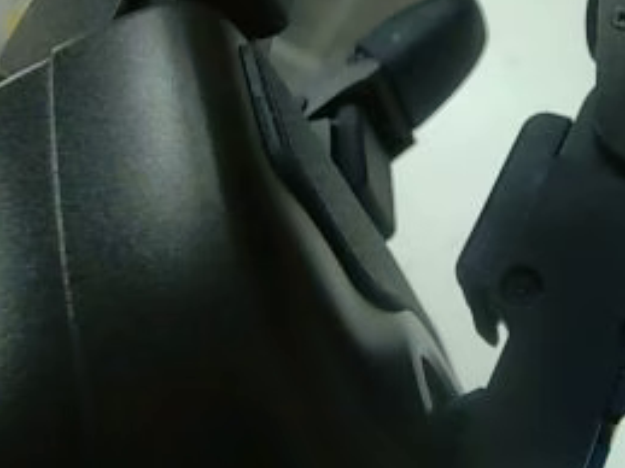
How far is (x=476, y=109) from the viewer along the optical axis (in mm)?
471

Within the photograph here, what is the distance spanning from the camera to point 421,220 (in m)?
0.484

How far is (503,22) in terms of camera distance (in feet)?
1.562

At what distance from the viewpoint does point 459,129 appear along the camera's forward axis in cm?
47.9

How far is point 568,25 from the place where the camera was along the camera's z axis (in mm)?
420

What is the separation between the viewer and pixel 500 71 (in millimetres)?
462

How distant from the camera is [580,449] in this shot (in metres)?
0.068
